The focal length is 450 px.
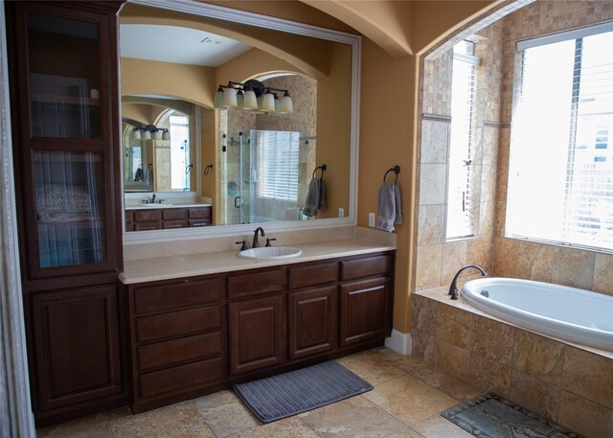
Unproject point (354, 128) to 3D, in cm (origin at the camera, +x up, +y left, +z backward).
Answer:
(76, -41, -380)

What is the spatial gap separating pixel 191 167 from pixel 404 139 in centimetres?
159

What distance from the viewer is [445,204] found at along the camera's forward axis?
141 inches

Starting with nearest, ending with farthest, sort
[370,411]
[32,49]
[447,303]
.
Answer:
[32,49], [370,411], [447,303]

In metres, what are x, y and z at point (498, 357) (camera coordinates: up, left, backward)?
(-0.90, -1.24, -2.90)

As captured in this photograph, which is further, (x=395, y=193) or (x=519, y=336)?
(x=395, y=193)

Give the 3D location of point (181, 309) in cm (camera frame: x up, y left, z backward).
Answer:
(-53, 74, -265)

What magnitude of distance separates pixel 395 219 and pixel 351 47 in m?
1.48

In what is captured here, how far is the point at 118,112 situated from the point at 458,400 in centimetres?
272

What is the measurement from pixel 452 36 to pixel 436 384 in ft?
7.86

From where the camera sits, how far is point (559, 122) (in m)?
3.60

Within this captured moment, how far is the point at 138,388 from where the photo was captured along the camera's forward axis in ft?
8.49

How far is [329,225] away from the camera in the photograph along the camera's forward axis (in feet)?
12.4

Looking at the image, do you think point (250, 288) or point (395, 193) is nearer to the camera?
point (250, 288)

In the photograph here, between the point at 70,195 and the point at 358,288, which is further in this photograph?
the point at 358,288

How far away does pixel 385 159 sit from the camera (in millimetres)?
3586

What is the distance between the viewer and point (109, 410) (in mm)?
2660

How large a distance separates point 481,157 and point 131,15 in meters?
2.90

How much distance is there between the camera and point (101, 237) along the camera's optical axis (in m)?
2.56

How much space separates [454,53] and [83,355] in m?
3.41

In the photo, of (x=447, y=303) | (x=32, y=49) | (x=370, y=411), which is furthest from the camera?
(x=447, y=303)

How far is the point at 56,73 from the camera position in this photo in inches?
95.9

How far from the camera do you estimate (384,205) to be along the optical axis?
11.3 feet
